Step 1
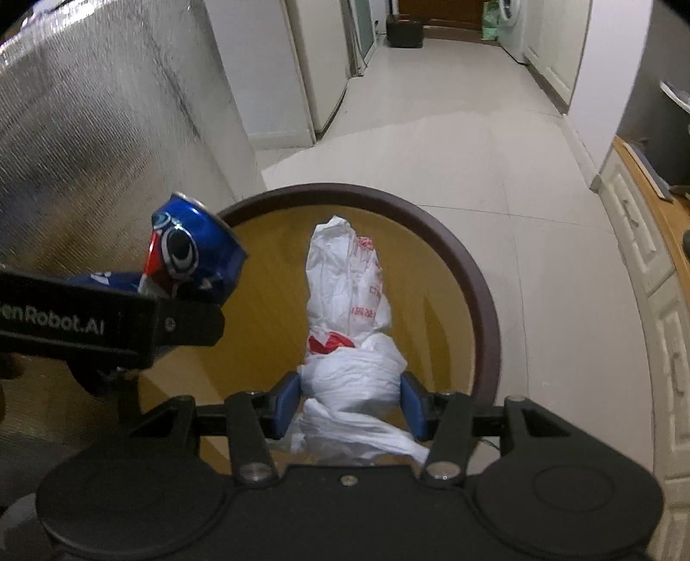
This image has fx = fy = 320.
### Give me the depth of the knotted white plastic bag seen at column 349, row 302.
154 mm

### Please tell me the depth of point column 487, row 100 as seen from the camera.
1250 mm

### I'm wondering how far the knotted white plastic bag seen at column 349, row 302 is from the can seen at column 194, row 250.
77 mm

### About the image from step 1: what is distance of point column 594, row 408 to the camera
574 mm

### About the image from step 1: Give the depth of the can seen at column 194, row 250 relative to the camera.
129 mm

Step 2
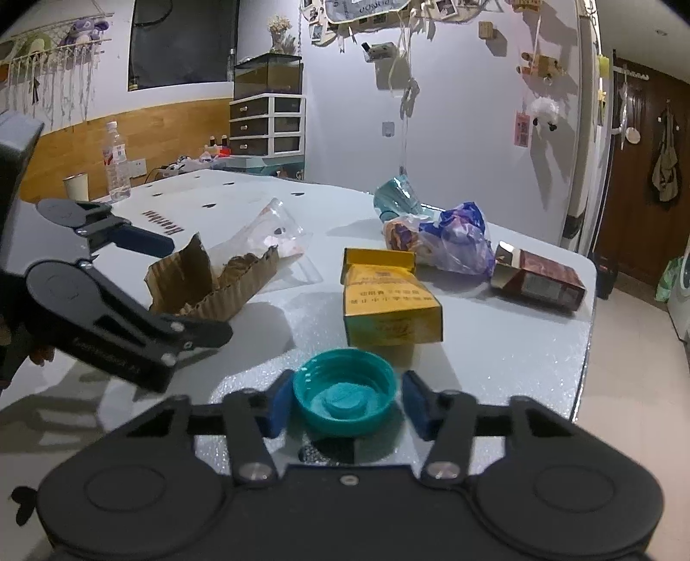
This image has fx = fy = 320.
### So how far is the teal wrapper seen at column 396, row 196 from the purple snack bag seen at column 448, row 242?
139 mm

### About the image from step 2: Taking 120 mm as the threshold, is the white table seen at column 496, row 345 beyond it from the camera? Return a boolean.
true

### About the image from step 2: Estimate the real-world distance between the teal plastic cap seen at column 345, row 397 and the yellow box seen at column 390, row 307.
61 mm

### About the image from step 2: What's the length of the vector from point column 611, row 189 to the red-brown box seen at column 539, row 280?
2849 mm

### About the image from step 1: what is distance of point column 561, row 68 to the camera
1005 mm

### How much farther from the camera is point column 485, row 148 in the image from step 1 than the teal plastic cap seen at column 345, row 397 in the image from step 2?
905 mm

